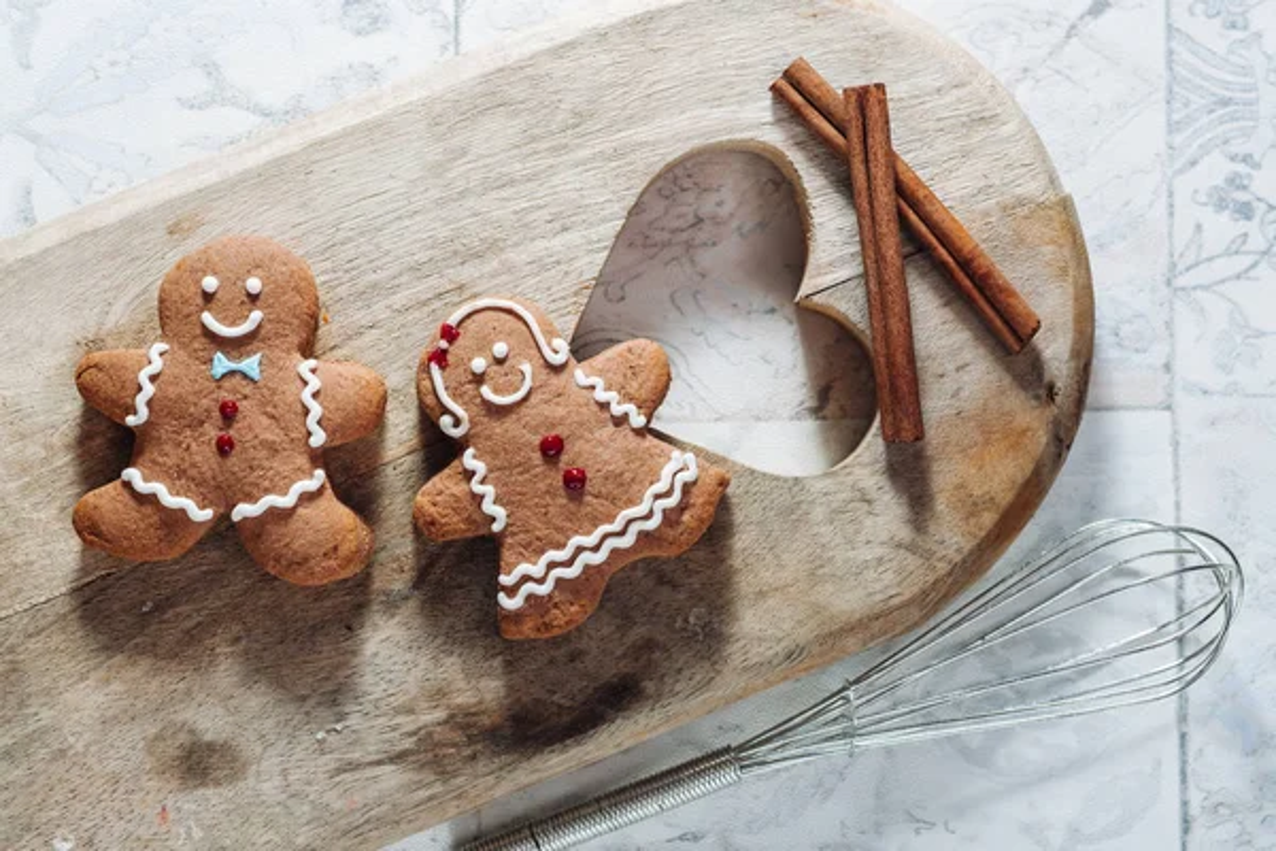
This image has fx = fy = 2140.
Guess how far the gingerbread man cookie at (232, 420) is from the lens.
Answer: 49.5 cm
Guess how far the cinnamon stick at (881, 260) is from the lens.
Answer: 51.8 cm
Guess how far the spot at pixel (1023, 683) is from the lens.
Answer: 56.6 cm
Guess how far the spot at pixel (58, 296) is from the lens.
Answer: 51.7 cm
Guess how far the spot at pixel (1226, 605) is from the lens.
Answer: 56.5 cm
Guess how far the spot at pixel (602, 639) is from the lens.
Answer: 51.8 cm
